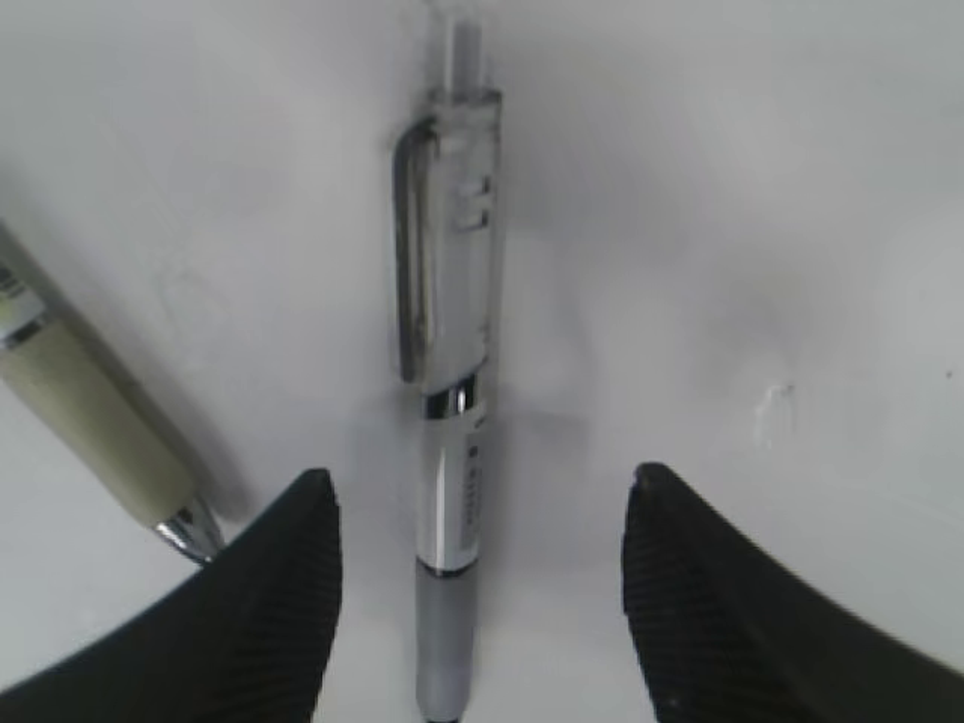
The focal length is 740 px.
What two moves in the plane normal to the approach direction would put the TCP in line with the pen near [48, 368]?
66 mm left; 20 mm up.

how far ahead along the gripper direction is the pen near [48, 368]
5 mm.

